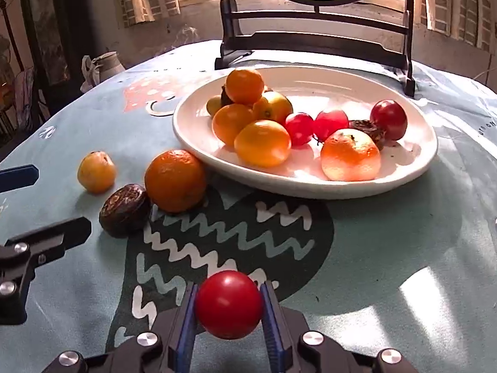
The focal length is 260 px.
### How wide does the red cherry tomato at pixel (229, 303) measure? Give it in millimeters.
28

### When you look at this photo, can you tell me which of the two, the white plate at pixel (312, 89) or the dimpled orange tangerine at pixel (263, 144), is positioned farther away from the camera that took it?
white plate

